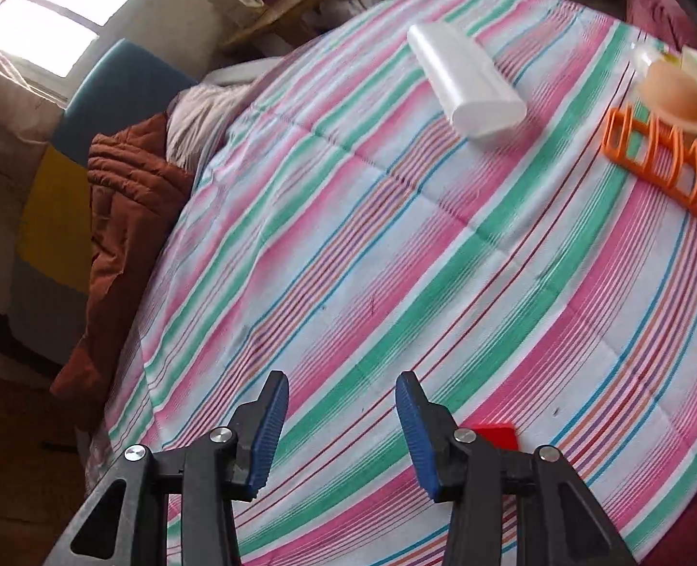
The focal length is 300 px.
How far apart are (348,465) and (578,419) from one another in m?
0.121

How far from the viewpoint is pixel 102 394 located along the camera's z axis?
12.79 inches

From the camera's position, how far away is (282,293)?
0.205 m

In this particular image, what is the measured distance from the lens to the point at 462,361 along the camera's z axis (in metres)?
0.131

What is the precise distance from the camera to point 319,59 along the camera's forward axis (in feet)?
0.980

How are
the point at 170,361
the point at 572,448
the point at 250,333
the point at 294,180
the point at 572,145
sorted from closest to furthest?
the point at 572,448
the point at 572,145
the point at 250,333
the point at 294,180
the point at 170,361

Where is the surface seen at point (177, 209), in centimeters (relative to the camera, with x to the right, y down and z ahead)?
(-23.5, -10.5, 35.2)

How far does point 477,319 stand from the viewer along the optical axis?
13.4cm

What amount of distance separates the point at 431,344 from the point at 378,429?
0.171 ft

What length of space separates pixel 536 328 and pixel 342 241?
0.128m

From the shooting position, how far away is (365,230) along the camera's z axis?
18.5 centimetres

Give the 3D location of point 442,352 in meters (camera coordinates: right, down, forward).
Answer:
(0.046, 0.034, 0.138)

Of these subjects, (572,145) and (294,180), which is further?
(294,180)

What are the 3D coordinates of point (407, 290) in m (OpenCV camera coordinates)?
(0.032, 0.004, 0.158)

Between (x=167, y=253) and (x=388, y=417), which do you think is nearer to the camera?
(x=388, y=417)

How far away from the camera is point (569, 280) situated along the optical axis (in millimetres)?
114

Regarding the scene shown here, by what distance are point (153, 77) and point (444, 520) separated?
988mm

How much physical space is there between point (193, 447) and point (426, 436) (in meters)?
0.066

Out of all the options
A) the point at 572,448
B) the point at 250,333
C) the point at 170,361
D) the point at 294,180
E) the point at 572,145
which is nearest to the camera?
the point at 572,448

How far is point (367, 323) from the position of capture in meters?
0.165

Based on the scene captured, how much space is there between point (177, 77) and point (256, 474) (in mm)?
918

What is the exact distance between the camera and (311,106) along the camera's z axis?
26.4cm
